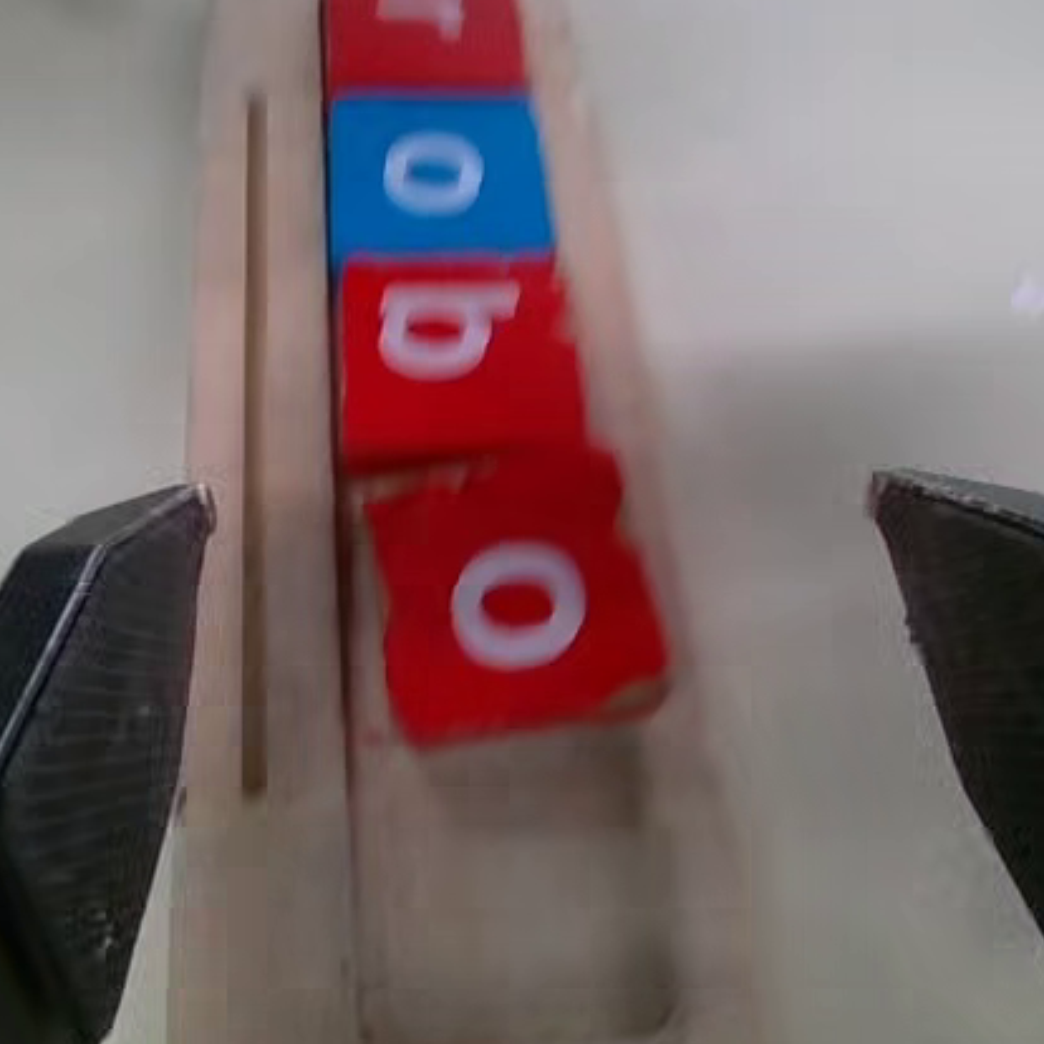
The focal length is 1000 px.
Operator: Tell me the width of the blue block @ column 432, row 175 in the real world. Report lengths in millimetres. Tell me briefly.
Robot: Close to 32 mm.
